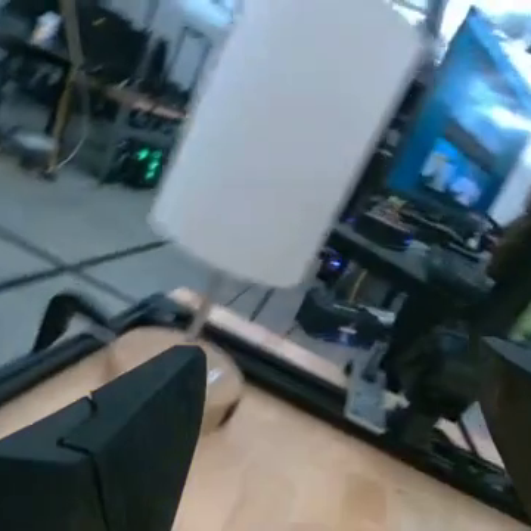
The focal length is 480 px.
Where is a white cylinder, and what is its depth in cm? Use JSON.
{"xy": [285, 140], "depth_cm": 37.5}
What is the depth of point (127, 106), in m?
3.93
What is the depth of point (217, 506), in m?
0.38
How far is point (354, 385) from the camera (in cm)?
64.4
